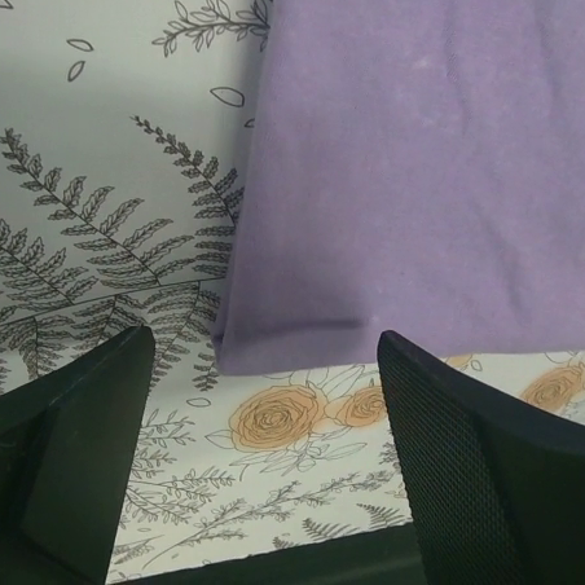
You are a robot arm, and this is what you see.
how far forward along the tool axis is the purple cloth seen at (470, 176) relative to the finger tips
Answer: About 3.2 centimeters.
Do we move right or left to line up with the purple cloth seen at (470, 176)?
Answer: Right.
